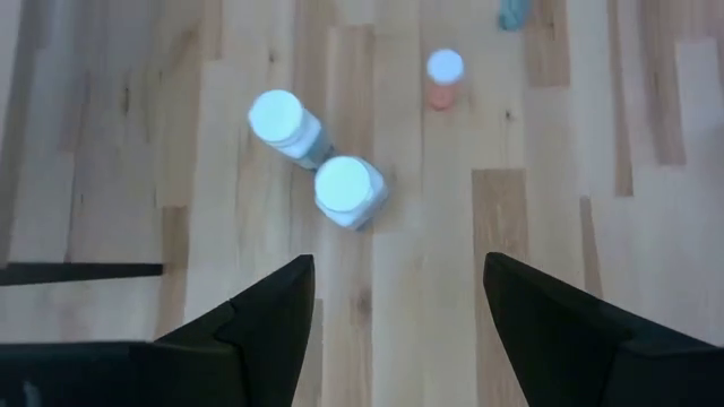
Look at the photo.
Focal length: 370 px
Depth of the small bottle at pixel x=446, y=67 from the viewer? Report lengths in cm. 27.7
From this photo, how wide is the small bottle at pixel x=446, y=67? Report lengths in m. 0.023
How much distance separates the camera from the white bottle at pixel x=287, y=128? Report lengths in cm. 26.1
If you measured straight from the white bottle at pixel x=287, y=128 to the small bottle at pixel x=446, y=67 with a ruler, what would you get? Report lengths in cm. 12.8
